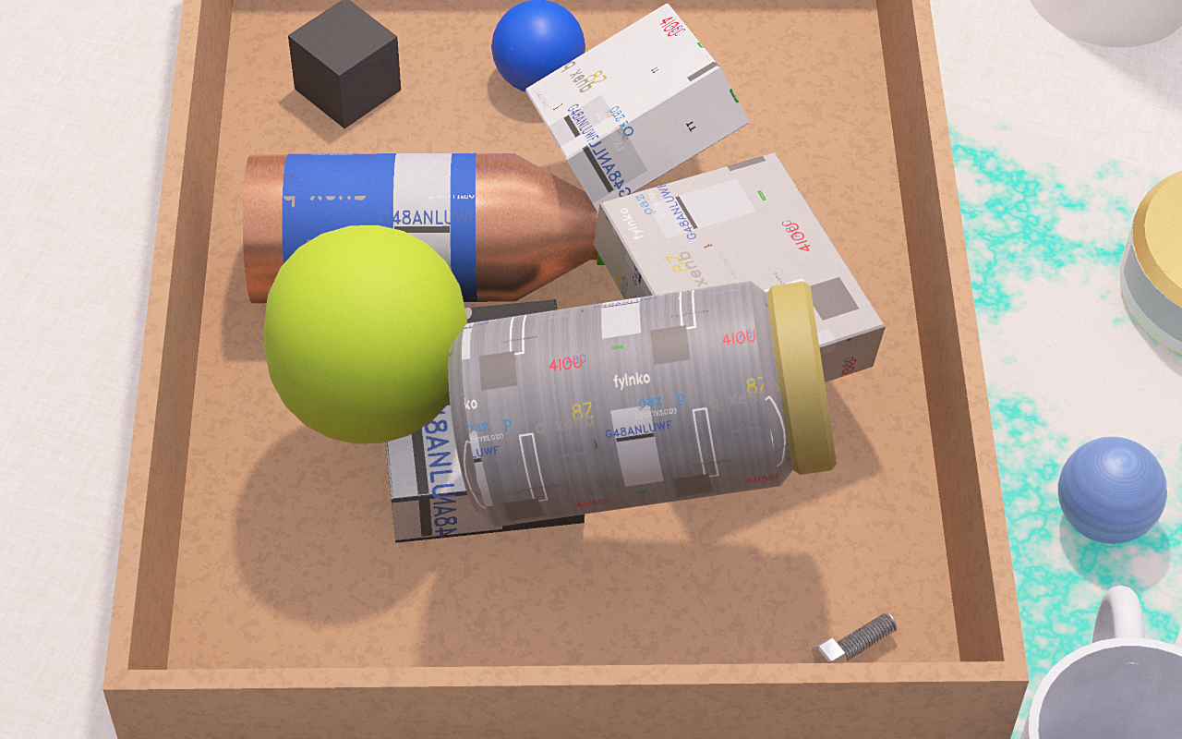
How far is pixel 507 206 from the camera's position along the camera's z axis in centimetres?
91.9

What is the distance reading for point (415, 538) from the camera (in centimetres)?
89.1

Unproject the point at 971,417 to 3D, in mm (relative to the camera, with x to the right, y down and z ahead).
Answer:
(134, 17, 843)

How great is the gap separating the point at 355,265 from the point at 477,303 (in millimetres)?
132

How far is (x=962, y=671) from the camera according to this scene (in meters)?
0.782

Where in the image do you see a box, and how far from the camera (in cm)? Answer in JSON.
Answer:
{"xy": [637, 106], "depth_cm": 91.6}

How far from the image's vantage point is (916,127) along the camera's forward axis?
3.140ft

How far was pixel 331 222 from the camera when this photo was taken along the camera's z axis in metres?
0.917

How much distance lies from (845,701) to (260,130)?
382mm

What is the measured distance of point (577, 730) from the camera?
801 mm

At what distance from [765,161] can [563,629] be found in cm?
20.0

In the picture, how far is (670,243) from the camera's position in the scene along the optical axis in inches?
35.42

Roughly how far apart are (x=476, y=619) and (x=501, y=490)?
85mm

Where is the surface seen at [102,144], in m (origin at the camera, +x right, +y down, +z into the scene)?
(-0.206, -0.095, 1.014)

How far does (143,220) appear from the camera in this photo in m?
0.990

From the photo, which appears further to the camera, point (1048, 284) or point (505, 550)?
point (1048, 284)

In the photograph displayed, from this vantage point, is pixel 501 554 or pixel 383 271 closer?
pixel 383 271

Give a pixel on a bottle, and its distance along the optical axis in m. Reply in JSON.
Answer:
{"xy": [428, 197], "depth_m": 0.919}

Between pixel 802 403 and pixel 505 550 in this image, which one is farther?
pixel 505 550
